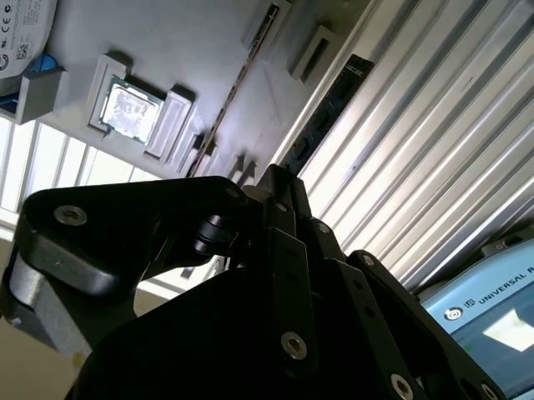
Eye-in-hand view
how far between the dark strip seen at (x=327, y=112) and the labelled hard drive seen at (x=25, y=25)
Answer in mm. Roughly is fine.
Answer:
180
How far is the ram seen at (x=239, y=81) from me, looking through this camera, in mm? Roughly is fine.
Answer:
231
Please compare the grey fixture plate seen at (x=193, y=42) and the dark strip seen at (x=327, y=112) and say which is nearer to the camera.
Answer:
dark strip
Looking at this picture, how long is the dark strip seen at (x=327, y=112), in mm? Roughly is fine.
Answer:
56
Could you estimate how far the processor chip seen at (x=129, y=112) is from the camera, in mm? Roughly is fine.
Answer:
231
